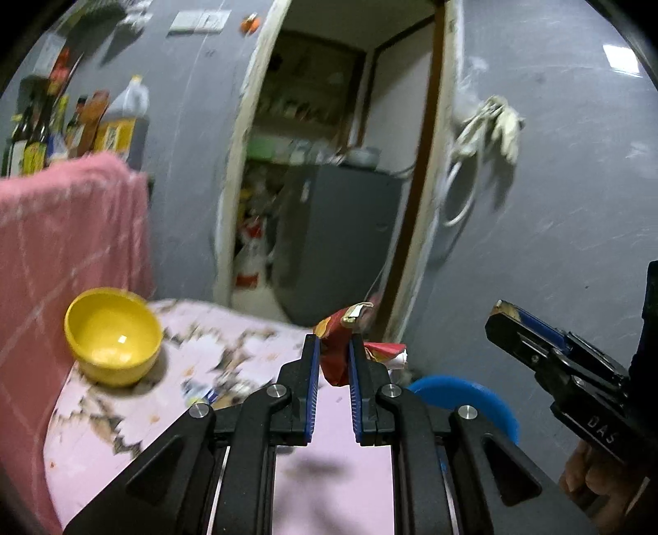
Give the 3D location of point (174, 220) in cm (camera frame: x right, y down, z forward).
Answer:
(-42.7, -15.7, 58.8)

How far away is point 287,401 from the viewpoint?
0.249 ft

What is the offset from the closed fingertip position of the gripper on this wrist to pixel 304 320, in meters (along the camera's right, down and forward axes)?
(-0.134, 0.193, 1.195)

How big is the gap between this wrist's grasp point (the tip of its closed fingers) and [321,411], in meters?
0.206

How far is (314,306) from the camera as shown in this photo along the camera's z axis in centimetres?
130.6

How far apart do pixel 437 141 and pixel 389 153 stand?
0.627 metres

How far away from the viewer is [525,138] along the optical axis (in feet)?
1.846

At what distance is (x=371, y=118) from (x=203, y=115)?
144.0cm

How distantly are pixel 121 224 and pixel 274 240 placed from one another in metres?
1.325

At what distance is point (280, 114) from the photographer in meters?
1.617

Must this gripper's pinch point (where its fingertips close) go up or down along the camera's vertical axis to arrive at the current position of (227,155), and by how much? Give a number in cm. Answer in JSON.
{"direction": "up", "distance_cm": 36.4}

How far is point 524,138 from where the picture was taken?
0.567m

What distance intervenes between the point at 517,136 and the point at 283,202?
4.128 ft

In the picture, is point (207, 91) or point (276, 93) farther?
point (276, 93)

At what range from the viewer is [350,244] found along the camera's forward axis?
1.231 metres

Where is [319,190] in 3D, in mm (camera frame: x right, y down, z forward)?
(-48, -380, 1065)

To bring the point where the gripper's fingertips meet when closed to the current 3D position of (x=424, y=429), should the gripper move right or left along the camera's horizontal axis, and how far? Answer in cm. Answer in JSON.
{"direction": "right", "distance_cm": 2.7}

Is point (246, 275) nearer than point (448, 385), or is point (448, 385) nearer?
point (448, 385)

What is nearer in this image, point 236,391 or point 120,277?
point 236,391

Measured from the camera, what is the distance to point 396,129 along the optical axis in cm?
130.6

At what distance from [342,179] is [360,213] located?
194 millimetres

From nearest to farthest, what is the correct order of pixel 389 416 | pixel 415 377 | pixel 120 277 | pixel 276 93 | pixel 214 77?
pixel 389 416 → pixel 120 277 → pixel 214 77 → pixel 415 377 → pixel 276 93

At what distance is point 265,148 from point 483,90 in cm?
142.6

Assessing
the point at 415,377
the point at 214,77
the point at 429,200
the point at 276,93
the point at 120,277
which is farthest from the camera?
the point at 276,93

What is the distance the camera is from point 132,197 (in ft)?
1.220

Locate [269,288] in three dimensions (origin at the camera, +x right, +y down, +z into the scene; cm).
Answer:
(-41.5, 7.4, 169.4)

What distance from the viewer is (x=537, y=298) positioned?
0.578m
